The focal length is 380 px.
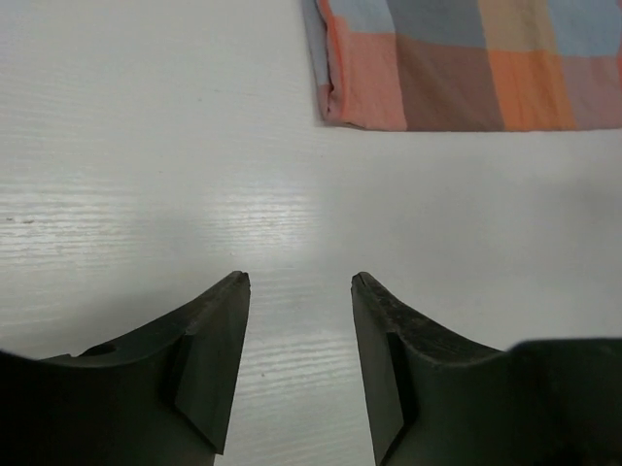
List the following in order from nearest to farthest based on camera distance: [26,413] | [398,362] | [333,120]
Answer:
[26,413], [398,362], [333,120]

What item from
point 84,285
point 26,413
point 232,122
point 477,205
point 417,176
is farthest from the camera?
point 477,205

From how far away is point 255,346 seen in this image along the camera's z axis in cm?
20.8

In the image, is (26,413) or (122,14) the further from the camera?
(122,14)

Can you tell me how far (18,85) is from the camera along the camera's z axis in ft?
0.548

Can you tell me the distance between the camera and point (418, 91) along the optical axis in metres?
0.272

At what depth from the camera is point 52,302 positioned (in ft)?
0.542

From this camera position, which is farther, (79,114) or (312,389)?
(312,389)

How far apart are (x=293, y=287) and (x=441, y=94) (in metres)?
0.184

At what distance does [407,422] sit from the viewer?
6.8 cm

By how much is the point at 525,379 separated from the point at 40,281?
18.9 centimetres

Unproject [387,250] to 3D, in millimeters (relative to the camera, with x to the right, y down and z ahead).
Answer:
(49, 8, 252)

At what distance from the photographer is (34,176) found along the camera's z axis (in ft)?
0.545

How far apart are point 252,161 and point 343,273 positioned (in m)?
0.087

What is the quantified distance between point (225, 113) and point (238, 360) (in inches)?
5.35

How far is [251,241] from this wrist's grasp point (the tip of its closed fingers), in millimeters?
69

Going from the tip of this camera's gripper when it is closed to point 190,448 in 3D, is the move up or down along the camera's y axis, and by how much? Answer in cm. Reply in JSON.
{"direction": "down", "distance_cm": 3.2}

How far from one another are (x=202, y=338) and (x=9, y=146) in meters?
0.141

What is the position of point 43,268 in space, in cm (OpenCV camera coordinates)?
(-11.8, 1.3, 16.5)

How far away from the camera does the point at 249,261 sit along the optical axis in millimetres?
210

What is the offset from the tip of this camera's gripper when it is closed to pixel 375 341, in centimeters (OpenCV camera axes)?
(2.2, 1.1, -4.9)

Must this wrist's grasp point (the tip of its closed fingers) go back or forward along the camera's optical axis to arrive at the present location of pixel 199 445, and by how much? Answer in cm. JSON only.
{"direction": "back", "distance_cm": 5.7}

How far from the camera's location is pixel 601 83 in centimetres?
39.1

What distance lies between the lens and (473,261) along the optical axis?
0.940ft

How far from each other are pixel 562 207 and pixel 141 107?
350 mm

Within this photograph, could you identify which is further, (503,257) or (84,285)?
(503,257)

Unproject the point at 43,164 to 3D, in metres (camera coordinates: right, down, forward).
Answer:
(-0.121, -0.033, 0.168)
